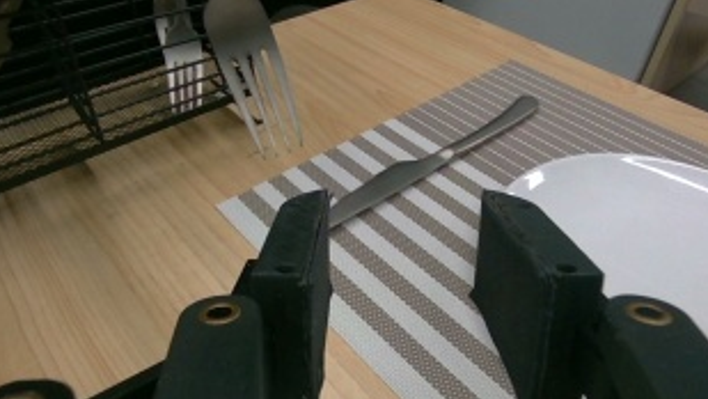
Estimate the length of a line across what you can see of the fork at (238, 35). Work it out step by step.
True span ~ 2.2 cm
Edge pixels: (213, 45), (269, 25)
Span in the image = sqrt((269 - 213)**2 + (45 - 25)**2) = 59 px
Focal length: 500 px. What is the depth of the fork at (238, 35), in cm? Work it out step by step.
Depth = focal length * true span / span in the image = 500 * 2.2 / 59 = 18.6 cm
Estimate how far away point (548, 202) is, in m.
0.296
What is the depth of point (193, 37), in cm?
32.9
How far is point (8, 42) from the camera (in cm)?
24.9
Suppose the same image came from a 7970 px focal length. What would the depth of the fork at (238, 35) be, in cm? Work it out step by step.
Depth = focal length * true span / span in the image = 7970 * 2.2 / 59 = 297.2 cm
